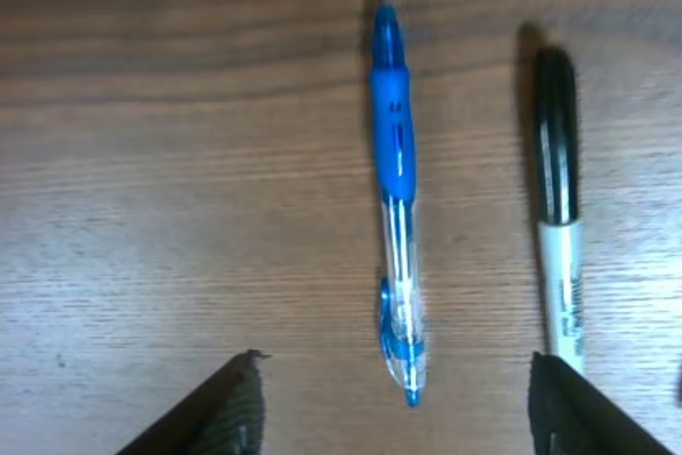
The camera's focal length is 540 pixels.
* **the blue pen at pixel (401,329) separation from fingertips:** 0.095 m.
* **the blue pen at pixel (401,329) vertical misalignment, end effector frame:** 0.053 m down.
